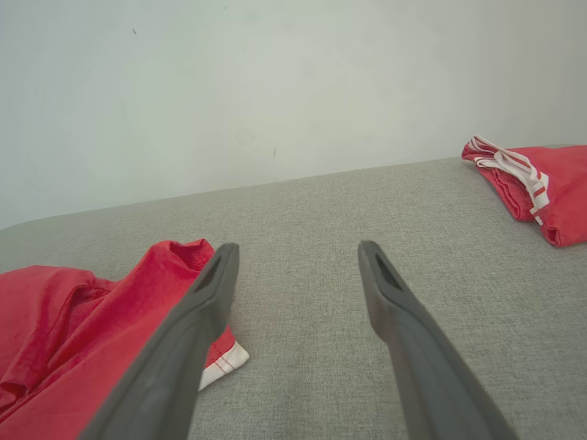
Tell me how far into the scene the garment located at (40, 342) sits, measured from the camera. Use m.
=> Around 0.205 m.
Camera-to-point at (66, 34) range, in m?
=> It's 0.542 m away.
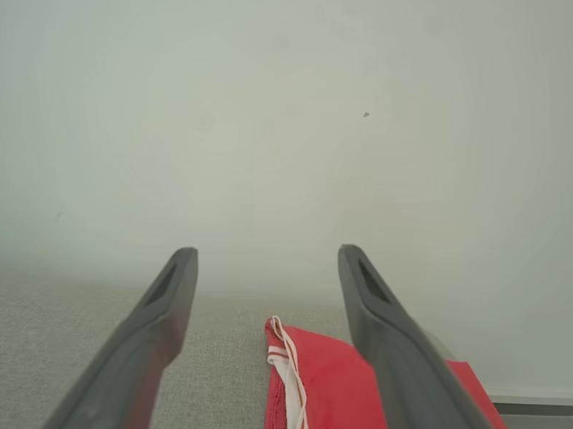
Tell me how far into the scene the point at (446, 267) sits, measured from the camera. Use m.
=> Around 0.531 m.
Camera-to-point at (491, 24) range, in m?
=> It's 0.421 m away.
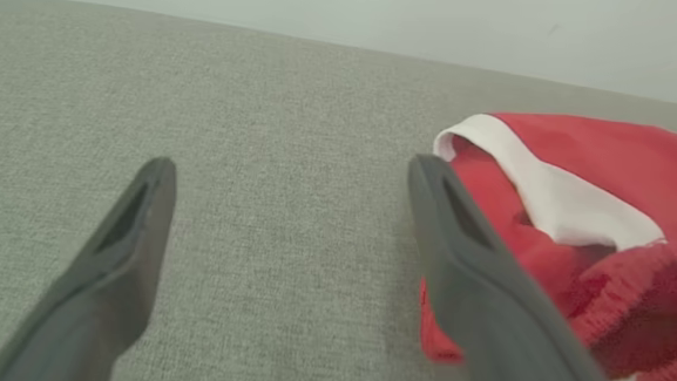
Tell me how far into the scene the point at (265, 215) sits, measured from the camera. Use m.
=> Around 0.257 m.
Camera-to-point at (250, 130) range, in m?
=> It's 0.307 m away.
